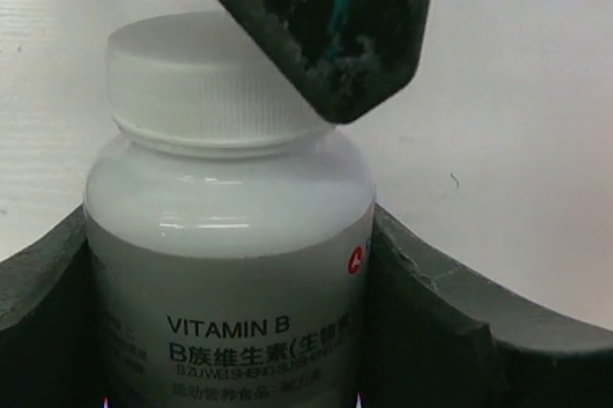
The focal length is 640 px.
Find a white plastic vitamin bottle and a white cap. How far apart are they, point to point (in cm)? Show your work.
White plastic vitamin bottle: at (230, 200), depth ≈ 8.8 cm
White cap: at (194, 83), depth ≈ 8.5 cm
Gap in the image plane ≈ 1.7 cm
Depth gap = 8.8 - 8.5 = 0.3 cm
Total distance = sqrt(gap in the image plane^2 + depth gap^2) = sqrt(1.7^2 + 0.3^2) = 1.7 cm
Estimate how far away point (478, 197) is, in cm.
35.6
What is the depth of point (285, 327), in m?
0.095
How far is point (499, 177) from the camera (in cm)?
35.9
